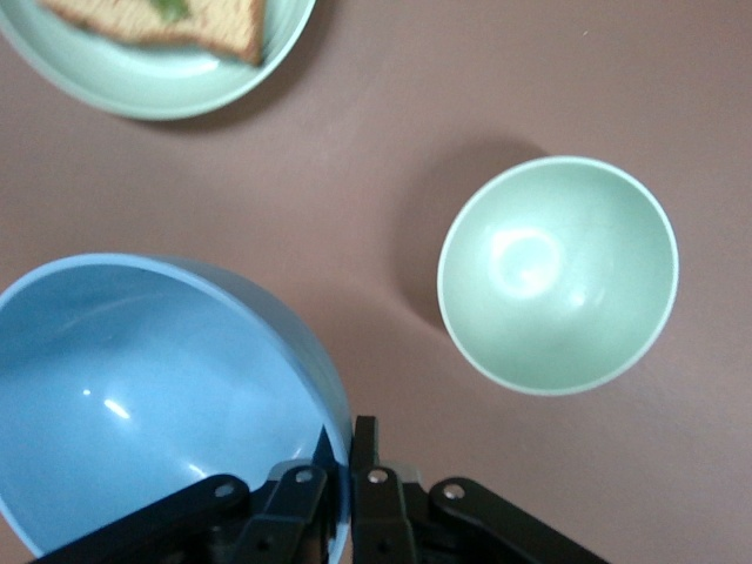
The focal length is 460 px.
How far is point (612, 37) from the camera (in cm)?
28.2
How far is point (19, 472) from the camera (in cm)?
15.3
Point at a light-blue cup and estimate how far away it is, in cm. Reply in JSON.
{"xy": [158, 375], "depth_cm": 18.6}
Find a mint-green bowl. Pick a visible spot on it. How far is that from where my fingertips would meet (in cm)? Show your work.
Where the fingertips would meet: pixel (351, 459), depth ≈ 16.4 cm
Mint-green bowl: pixel (559, 259), depth ≈ 30.2 cm
Forward = object depth − fingertip depth = 30.2 − 16.4 = 13.8 cm
Right of the fingertips ≈ 13.0 cm
Down from the fingertips ≈ -8.1 cm
Total distance = √(forward² + right² + down²) = √(13.8² + 13.0² + (-8.1)²) = 20.6 cm
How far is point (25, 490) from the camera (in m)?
0.15
